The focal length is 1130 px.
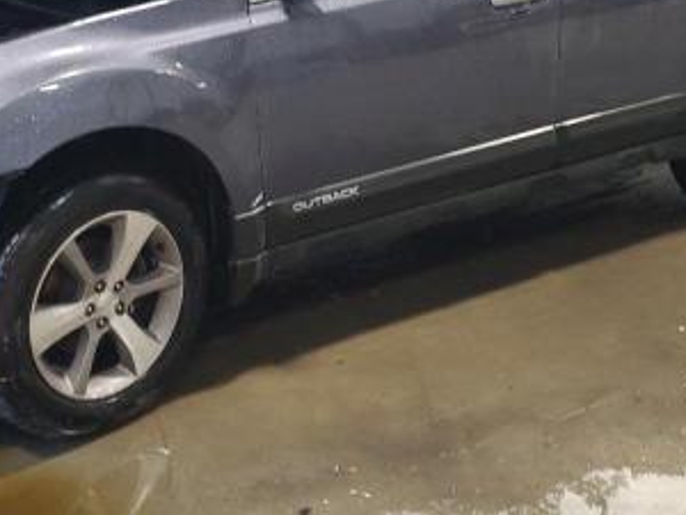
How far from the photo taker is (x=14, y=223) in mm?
2742

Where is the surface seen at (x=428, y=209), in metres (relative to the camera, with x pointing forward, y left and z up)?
(3.59, -0.27, 0.15)

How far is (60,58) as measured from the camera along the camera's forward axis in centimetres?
273

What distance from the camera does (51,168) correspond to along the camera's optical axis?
281cm

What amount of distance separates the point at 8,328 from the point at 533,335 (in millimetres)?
1702

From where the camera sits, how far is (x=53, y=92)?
2690 mm

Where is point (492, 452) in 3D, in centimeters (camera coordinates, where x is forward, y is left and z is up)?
(303, -38, -50)

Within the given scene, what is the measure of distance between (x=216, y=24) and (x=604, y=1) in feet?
4.81

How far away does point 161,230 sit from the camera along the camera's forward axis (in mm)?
3009

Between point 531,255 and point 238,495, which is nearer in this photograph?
point 238,495

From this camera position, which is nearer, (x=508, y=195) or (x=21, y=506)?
(x=21, y=506)

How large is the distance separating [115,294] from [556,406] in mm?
1260

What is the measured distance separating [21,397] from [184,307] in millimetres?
515

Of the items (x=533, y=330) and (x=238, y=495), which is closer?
(x=238, y=495)

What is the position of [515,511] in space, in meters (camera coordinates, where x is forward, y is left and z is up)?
(2.78, -0.40, -0.59)

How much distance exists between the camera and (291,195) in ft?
10.6

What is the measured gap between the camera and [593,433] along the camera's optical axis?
3.12 meters

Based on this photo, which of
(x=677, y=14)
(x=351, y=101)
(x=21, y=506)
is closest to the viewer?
(x=21, y=506)

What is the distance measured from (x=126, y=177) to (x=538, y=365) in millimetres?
1387

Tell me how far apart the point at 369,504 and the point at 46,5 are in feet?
4.83

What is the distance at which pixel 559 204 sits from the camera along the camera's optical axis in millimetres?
4847

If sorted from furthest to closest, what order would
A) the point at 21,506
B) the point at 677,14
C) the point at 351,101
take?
the point at 677,14
the point at 351,101
the point at 21,506

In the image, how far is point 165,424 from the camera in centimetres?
314
